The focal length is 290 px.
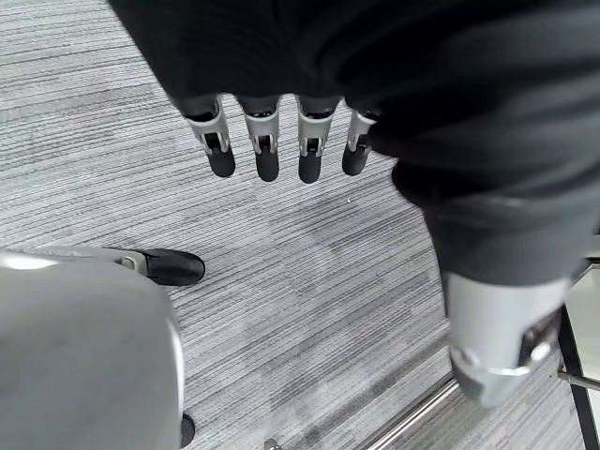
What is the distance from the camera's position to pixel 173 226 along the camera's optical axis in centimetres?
56.9

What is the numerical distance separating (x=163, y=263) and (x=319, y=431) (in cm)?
49.9

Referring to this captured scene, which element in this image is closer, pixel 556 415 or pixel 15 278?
pixel 15 278

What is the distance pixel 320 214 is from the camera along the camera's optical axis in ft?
2.27

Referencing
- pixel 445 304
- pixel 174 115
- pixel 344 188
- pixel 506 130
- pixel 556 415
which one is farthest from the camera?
pixel 556 415

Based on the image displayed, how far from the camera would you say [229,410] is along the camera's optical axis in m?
0.59

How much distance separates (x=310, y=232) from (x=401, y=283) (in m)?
0.29

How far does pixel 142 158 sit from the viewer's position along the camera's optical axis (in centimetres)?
55.5

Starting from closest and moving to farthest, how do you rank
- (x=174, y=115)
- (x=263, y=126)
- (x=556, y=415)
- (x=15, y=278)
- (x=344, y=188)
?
1. (x=15, y=278)
2. (x=263, y=126)
3. (x=174, y=115)
4. (x=344, y=188)
5. (x=556, y=415)

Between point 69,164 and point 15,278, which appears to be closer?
point 15,278

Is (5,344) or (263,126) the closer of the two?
(5,344)

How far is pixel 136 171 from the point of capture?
550 mm

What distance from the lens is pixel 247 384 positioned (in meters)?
0.60

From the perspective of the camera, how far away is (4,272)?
0.10m

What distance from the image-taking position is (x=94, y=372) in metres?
0.09

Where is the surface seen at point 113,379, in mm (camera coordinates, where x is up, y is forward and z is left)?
(-46, 100, 66)

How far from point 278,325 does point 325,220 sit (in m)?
0.26

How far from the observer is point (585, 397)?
41.14 inches

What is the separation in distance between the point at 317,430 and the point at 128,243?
0.56 meters

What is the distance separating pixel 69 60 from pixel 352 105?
69.3 centimetres

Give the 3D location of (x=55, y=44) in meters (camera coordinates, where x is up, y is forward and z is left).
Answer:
(0.351, 0.510, 0.446)

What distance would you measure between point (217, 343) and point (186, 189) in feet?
1.03

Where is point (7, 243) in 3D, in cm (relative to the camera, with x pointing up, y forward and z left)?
(-0.1, 47.3, 48.9)
